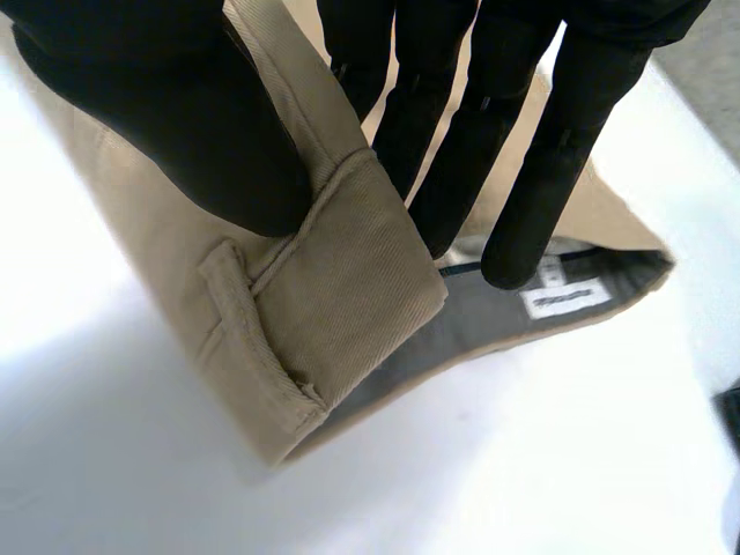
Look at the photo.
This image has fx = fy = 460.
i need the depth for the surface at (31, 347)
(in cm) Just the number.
14.9

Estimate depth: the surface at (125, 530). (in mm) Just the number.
139

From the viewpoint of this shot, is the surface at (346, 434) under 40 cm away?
yes

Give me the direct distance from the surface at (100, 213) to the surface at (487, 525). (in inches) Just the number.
8.0

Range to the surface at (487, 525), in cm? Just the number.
19.4

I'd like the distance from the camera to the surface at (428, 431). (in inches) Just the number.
7.9

